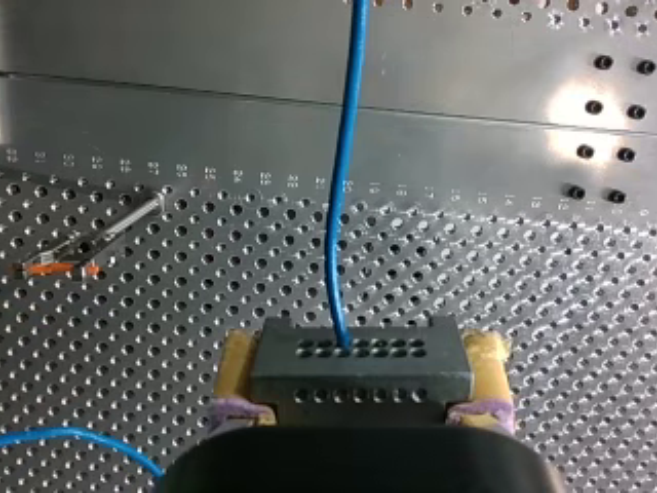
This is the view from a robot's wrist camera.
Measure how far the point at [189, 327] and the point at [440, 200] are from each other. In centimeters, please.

I'd say 21.6 centimeters.

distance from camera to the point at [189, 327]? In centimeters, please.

I'd say 48.6 centimeters.

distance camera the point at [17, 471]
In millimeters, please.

About 527 millimeters from the camera.

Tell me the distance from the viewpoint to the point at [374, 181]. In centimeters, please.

It's roughly 45.0 centimeters from the lens.

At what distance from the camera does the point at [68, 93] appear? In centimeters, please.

The depth is 44.0 centimeters.

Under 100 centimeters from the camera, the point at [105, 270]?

yes

